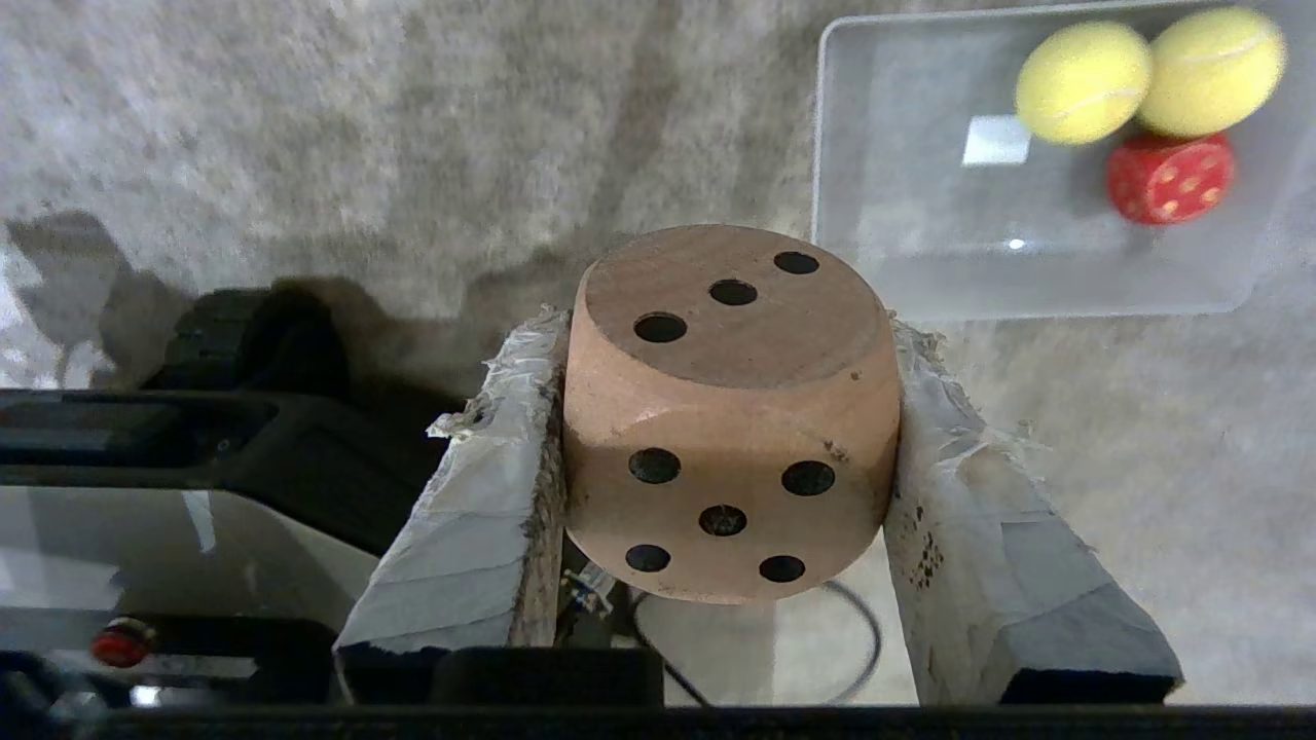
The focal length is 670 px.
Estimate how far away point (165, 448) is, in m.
0.344
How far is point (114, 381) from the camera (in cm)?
60.1
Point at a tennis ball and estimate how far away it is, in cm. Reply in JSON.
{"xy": [1085, 75], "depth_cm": 35.6}
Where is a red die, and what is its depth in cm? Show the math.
Position in the image: (1167, 173)
Opposite edges: (1170, 138), (1171, 223)
Span in the image = sqrt((1171 - 1170)^2 + (223 - 138)^2) = 85 px
Actual span ≈ 5.0 cm
Distance from the camera = focal length * actual span / span in the image = 670 * 5.0 / 85 = 39.4 cm
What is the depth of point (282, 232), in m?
0.509
